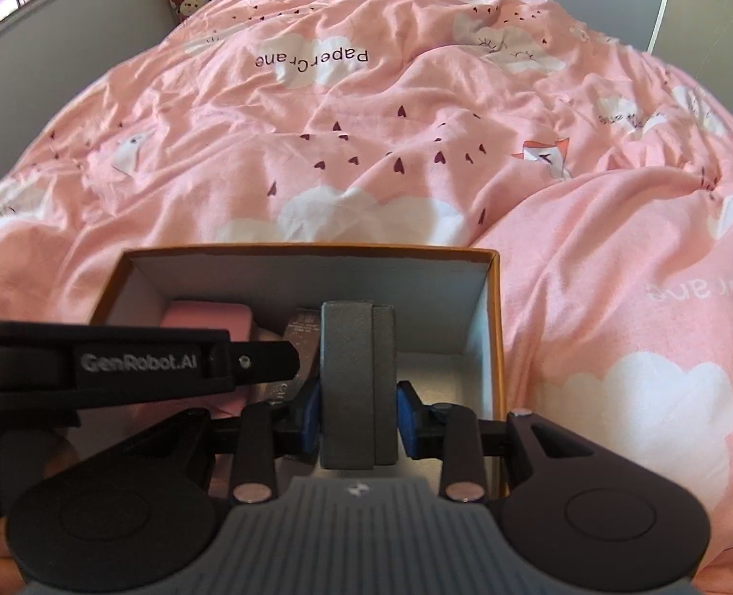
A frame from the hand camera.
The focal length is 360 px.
(1) what's the gap in depth from the spot at <633, 384> to the spot at <444, 202>
Tell me briefly.
Solution: Around 140 millimetres, I think.
(2) how far the spot at <444, 202> from the spot at <377, 326>
Tell me briefly.
Solution: Around 176 millimetres, point to point.
(3) how far away is the spot at <377, 326> from the camera in this shot
Tell me briefly.
Solution: Somewhere near 139 millimetres.
(4) Say whether the spot at <584, 420> sits closer to the lens than the spot at <442, 432> does. Write 1 for yes and 0 for no.
Solution: 0
(5) What distance separates the spot at <401, 75> from the camera? Tell me briefly.
Solution: Estimated at 417 millimetres.
